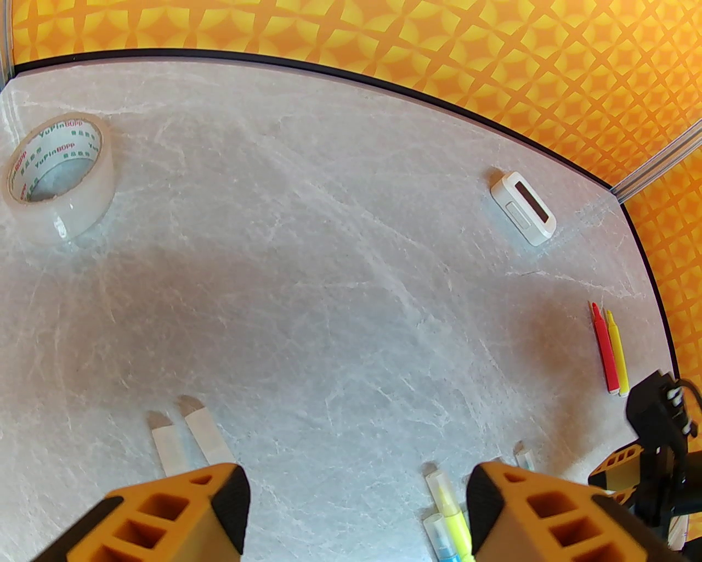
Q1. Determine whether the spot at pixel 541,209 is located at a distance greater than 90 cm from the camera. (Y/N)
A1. N.

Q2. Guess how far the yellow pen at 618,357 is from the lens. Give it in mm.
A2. 376 mm.

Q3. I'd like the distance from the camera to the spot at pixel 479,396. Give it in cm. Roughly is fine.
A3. 28 cm.

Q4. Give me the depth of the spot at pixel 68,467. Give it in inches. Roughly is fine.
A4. 6 in.

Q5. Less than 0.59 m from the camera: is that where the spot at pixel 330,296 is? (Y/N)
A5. Y.

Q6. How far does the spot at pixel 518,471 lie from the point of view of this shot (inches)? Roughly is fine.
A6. 3 in.

